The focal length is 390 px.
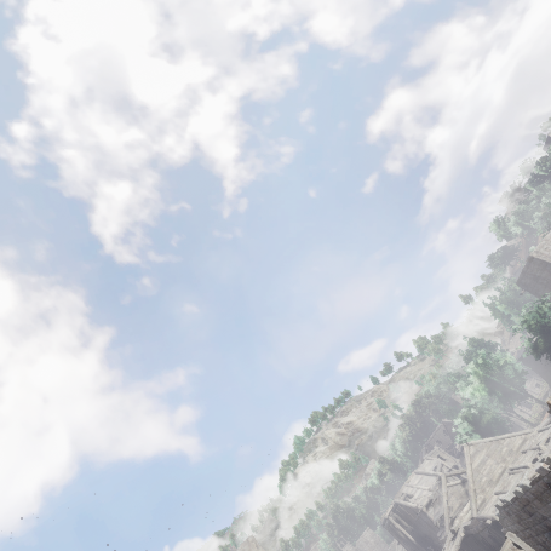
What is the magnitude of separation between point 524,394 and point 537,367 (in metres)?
6.94

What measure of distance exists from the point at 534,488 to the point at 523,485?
15.4 inches

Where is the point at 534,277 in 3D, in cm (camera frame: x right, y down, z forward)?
(2519, 68, 4084)

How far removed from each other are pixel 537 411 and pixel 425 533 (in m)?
20.9

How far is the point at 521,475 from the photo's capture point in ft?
89.9

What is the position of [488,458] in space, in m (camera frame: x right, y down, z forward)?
(16.28, 14.38, 30.30)

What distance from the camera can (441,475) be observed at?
38.0 metres

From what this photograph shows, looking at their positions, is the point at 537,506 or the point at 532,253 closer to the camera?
the point at 537,506

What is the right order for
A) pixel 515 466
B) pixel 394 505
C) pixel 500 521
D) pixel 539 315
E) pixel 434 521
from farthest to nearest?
pixel 394 505, pixel 434 521, pixel 539 315, pixel 515 466, pixel 500 521

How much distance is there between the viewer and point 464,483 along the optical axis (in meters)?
41.3

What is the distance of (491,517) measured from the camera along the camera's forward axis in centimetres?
2592

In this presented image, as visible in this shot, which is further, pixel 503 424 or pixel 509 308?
pixel 509 308

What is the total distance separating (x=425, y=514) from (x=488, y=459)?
17335 millimetres

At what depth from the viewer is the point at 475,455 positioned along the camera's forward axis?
1200 inches

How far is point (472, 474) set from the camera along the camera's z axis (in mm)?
29642

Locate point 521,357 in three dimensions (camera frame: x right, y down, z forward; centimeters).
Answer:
(2846, 1012, 4752)

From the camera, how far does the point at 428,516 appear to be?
42179 millimetres

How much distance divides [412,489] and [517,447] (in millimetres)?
21196

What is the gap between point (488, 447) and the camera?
30.8 m

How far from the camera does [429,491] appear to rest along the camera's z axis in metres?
44.2

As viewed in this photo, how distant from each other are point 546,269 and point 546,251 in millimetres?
1828

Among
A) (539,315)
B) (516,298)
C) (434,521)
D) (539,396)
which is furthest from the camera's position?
(516,298)

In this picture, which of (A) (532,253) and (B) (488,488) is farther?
(A) (532,253)
